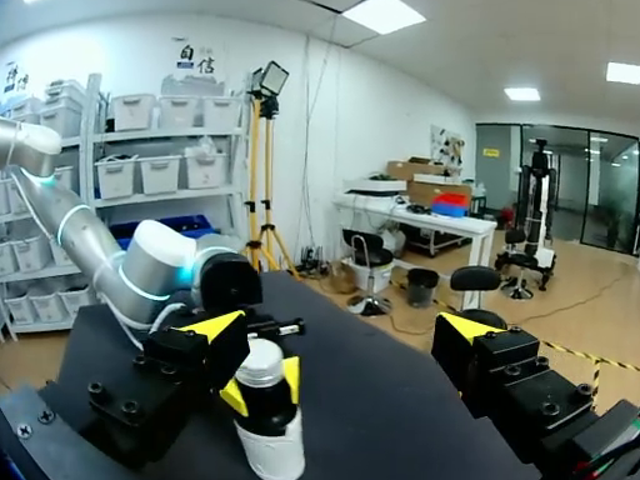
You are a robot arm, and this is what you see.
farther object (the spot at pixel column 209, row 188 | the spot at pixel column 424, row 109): The spot at pixel column 424, row 109
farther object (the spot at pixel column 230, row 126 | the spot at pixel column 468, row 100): The spot at pixel column 468, row 100
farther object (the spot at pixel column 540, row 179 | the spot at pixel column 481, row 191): The spot at pixel column 481, row 191
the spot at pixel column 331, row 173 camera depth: 272cm
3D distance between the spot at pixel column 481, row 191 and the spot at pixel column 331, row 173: 236cm
